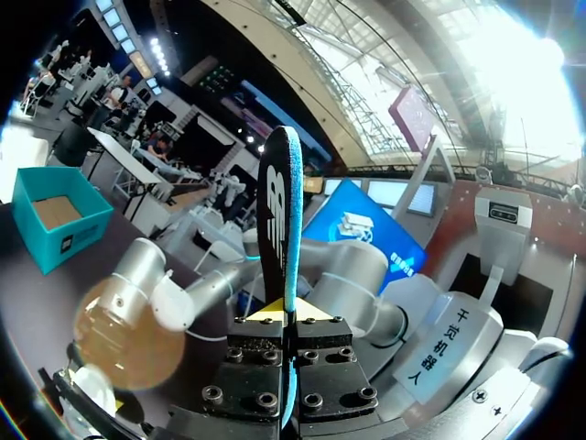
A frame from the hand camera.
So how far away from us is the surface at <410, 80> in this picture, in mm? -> 2710mm
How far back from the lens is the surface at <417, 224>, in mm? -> 2277mm
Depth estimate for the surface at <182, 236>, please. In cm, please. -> 183.5cm
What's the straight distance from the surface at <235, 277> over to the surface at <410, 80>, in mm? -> 4804mm
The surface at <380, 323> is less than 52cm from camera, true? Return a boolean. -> True
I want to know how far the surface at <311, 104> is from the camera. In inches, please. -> 198.9in
